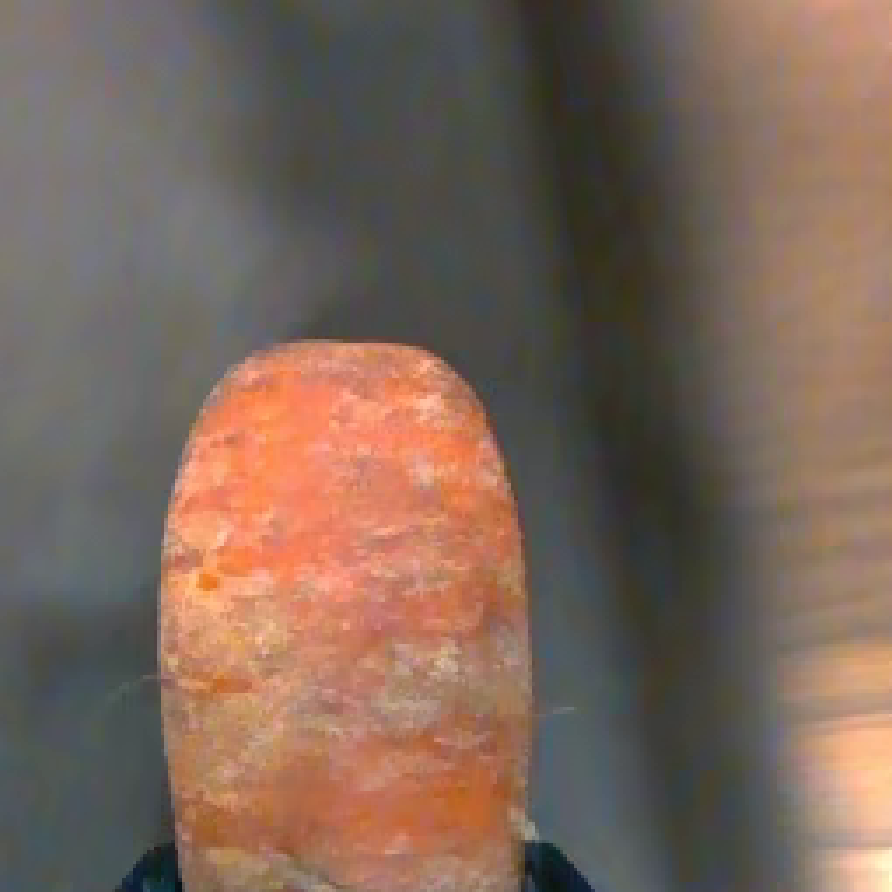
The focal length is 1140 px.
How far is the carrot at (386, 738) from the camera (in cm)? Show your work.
Physical span ≈ 2.7 cm
Opposite edges: (166, 738), (529, 738)
Span in pixels = 529 - 166 = 363 px
Distance from the camera = focal length × physical span / span in pixels = 1140 × 2.7 / 363 = 8.5 cm
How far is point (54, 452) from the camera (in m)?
0.125
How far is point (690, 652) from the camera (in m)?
0.126
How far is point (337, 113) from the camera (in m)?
0.134
